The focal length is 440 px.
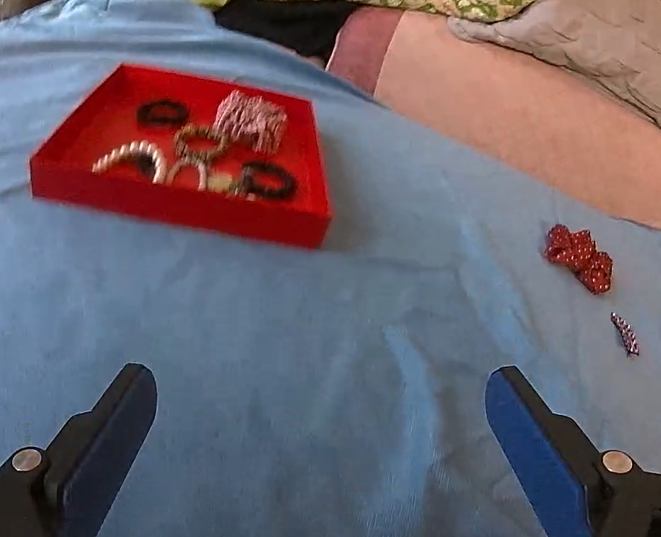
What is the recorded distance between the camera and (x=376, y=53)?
0.674m

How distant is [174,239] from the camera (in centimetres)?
29.9

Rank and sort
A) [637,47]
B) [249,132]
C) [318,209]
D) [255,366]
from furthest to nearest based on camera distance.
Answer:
[637,47] > [249,132] > [318,209] > [255,366]

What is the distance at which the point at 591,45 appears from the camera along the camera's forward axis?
569 millimetres

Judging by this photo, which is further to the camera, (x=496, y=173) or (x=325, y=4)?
(x=325, y=4)

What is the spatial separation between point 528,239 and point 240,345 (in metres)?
0.359

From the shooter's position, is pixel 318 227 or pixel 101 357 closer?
pixel 101 357

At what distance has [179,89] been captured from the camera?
457 millimetres

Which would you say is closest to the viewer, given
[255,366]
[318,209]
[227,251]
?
[255,366]

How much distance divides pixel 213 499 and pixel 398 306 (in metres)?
0.192

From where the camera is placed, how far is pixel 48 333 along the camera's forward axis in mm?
207

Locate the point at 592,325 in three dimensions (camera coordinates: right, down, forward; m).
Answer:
(0.260, 0.059, 0.376)

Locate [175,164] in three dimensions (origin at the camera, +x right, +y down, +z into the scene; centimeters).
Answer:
(-13.9, -9.2, 36.5)

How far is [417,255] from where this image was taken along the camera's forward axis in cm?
37.6

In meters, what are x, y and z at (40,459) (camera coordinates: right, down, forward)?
(-0.055, 0.038, 0.065)

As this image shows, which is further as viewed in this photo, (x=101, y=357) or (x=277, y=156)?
(x=277, y=156)

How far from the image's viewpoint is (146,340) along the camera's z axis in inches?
9.01

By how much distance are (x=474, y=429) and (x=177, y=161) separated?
32.3 centimetres

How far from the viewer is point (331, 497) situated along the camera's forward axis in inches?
7.58

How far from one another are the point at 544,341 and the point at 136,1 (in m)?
0.824

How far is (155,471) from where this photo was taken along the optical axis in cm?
17.8

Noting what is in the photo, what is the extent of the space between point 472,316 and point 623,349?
0.188 metres

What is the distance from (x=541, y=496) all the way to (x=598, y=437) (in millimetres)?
254
